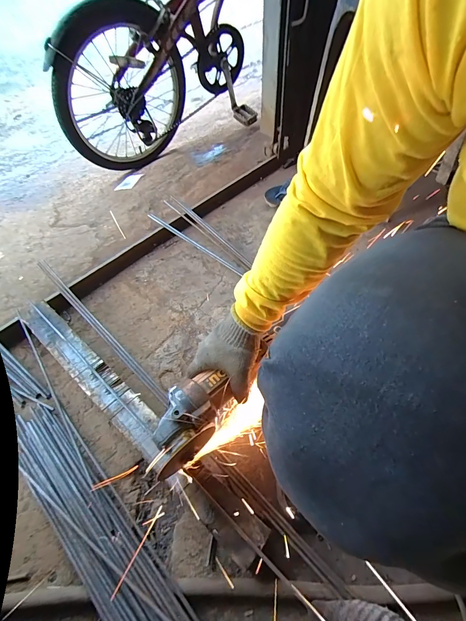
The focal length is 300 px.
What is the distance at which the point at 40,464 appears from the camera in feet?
1.647

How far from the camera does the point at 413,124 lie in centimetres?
19.5

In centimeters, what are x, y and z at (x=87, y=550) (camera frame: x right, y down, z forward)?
(-20.3, 33.5, 42.3)

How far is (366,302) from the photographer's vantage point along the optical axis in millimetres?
143

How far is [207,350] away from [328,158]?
0.299 m

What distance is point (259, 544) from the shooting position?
400 mm

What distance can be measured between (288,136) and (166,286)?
67.8 cm

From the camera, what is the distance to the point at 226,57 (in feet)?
3.575

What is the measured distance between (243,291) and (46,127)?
82.51 inches

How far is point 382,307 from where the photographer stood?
137mm

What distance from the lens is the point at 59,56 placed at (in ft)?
2.602

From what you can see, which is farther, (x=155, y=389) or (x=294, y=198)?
(x=155, y=389)

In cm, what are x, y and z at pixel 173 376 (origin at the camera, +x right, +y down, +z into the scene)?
(-11.7, 13.1, 59.6)

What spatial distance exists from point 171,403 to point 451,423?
0.385 meters

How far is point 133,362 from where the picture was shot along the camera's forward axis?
590 mm

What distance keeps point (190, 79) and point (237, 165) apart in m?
1.312

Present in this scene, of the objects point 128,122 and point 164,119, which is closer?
point 128,122

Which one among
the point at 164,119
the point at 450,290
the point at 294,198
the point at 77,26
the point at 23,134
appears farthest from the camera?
the point at 23,134

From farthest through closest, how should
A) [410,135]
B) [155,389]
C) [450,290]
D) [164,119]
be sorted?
[164,119], [155,389], [410,135], [450,290]

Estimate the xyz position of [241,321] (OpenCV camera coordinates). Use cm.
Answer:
(1.2, 1.5, 43.6)

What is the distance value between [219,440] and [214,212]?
63.6cm

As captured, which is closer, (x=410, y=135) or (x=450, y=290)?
(x=450, y=290)

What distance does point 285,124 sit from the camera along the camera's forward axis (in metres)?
0.953
